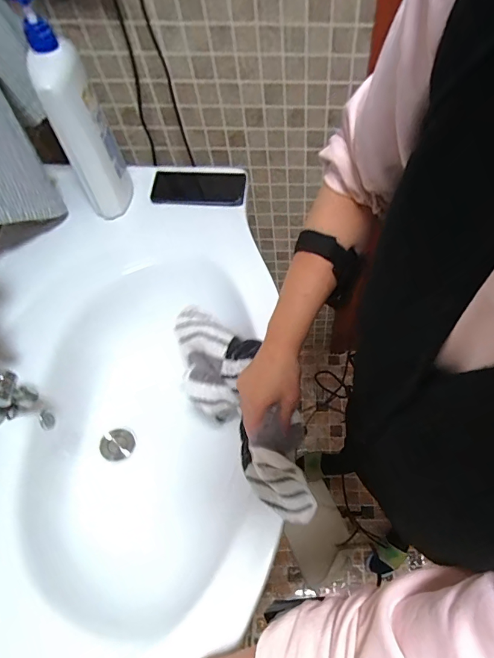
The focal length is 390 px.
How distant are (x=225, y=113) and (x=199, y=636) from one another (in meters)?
0.935

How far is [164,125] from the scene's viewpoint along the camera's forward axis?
966 millimetres

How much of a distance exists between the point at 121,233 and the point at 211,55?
35.8cm

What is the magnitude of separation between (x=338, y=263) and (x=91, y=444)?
0.529 meters

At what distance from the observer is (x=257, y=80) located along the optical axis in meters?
0.878

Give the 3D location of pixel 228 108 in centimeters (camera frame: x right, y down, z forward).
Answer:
(-2.0, -41.0, 92.7)

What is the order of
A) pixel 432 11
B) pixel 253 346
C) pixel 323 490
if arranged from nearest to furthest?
1. pixel 432 11
2. pixel 253 346
3. pixel 323 490

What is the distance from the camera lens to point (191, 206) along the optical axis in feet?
2.724

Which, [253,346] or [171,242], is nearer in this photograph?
[253,346]

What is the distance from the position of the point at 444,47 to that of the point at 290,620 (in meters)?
0.396

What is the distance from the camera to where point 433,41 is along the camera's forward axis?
245 mm

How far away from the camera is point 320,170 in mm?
1006

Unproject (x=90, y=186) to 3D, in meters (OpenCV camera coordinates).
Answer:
(-0.248, -0.214, 0.788)

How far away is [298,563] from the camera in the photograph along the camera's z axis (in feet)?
3.835

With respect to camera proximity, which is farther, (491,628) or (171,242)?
(171,242)

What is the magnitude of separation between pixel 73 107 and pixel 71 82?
0.029 metres

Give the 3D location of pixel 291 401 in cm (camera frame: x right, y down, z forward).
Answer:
(5.8, 9.6, 47.3)

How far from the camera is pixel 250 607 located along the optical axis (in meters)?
0.415

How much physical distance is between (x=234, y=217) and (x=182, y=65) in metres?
0.288

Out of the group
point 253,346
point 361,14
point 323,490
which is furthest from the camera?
point 323,490

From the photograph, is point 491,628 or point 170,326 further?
point 170,326

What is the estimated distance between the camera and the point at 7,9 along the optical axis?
734 millimetres

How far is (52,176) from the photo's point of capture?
0.918 m
